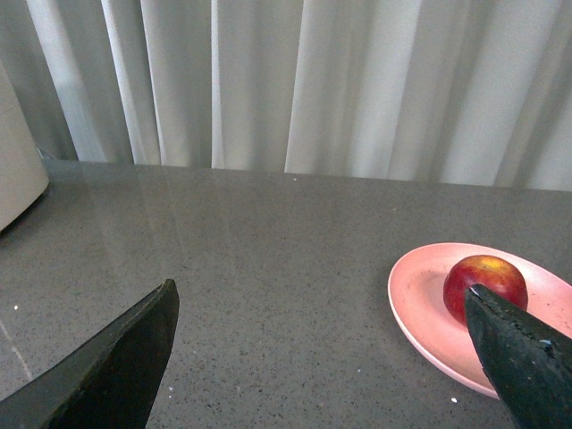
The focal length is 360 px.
<question>tcp to the plate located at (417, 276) along the approach axis, how far</question>
<answer>28.2 cm from the fingertips.</answer>
<question>What's the fingertip-to-target distance if the target is the apple?</question>
<answer>33.4 cm, roughly.</answer>
<question>If I wanted my jaws lined up with the plate, how far would I slide sideways?</question>
<answer>16.2 cm right, approximately.</answer>
